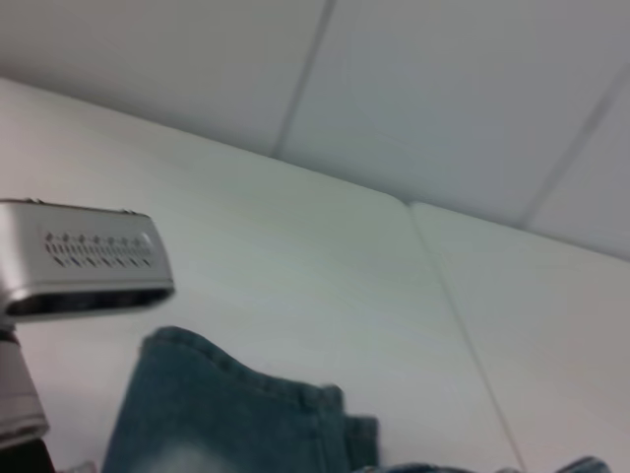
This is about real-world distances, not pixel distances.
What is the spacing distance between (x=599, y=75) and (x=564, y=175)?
0.147 metres

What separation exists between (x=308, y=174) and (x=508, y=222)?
317 millimetres

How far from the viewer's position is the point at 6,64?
665 millimetres

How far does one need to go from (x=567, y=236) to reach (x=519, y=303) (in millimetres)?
248

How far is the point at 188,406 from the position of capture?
0.410m

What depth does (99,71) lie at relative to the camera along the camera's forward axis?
67.7 centimetres

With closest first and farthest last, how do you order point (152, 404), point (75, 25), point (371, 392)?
point (152, 404) → point (371, 392) → point (75, 25)

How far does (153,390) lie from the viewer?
16.11 inches

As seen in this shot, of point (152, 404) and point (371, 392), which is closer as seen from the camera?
point (152, 404)

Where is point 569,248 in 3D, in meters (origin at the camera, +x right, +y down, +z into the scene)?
(0.368, 0.016, 0.893)

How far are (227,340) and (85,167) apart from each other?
248 mm

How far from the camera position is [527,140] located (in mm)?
789

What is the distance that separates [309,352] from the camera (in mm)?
510

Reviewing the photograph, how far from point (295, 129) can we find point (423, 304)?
274 mm

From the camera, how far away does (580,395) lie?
611mm

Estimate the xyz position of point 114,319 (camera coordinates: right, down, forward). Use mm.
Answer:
(-158, 62, 458)

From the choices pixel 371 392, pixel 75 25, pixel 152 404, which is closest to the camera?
pixel 152 404

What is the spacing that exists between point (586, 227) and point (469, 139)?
259 mm

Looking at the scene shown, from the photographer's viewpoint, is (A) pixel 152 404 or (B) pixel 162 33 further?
(B) pixel 162 33

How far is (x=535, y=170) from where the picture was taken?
2.697 feet

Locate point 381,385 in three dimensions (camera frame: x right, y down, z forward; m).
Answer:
(0.051, 0.127, 0.512)

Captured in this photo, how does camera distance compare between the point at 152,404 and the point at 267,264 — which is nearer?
the point at 152,404

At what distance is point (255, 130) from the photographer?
2.435 ft
